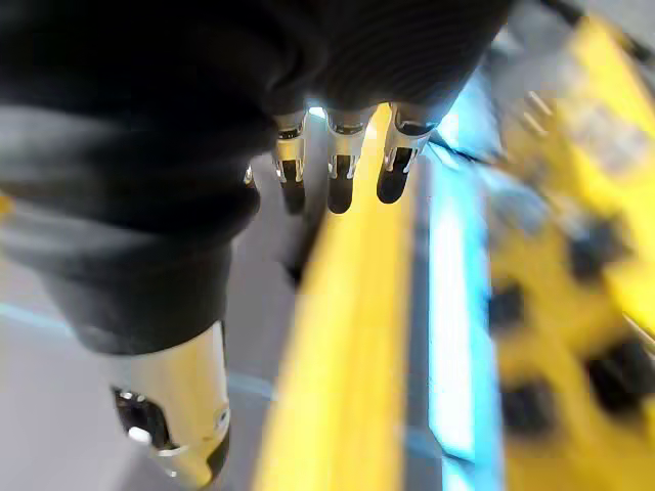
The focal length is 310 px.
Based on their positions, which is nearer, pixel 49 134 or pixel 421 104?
pixel 49 134

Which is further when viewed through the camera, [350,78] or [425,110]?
[425,110]

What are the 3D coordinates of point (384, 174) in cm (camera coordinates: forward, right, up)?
(15.1, 3.2, 4.0)

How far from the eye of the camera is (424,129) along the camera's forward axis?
11.1 centimetres

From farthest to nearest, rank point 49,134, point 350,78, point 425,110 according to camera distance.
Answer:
point 425,110
point 350,78
point 49,134

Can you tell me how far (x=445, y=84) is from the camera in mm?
73

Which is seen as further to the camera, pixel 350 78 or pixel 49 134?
pixel 350 78

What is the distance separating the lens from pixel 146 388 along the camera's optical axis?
3.11 inches

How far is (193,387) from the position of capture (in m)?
0.09

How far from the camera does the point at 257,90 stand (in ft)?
0.18

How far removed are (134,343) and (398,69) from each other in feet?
0.27

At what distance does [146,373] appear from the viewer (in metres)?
0.08

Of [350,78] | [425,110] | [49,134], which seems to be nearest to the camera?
[49,134]

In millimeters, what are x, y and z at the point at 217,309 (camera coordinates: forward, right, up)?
(78, -25, -13)

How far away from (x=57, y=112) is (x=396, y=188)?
0.14 meters

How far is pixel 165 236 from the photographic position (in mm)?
58

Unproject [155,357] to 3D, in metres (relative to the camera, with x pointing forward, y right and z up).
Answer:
(0.074, -0.039, -0.024)

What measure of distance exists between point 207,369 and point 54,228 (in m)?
0.05

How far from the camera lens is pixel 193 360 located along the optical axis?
79mm

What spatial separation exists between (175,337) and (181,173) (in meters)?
0.04

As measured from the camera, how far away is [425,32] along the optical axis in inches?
2.31

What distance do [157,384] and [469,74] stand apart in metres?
0.11
